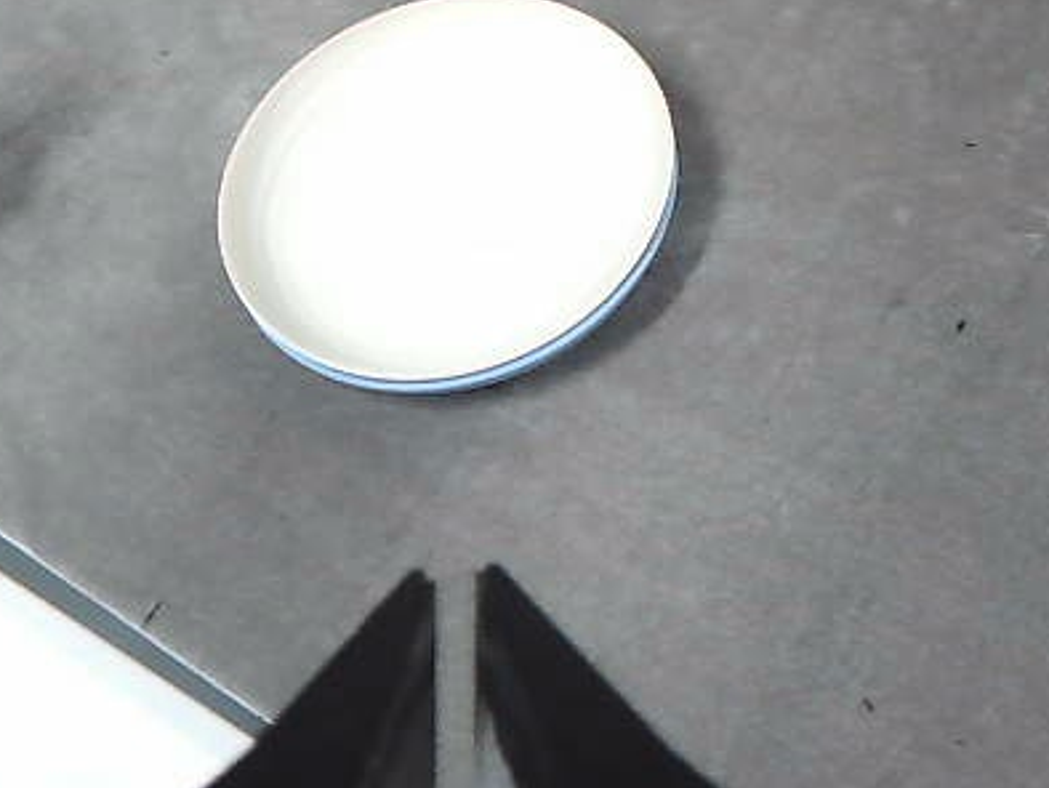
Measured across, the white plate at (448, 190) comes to 20 centimeters.
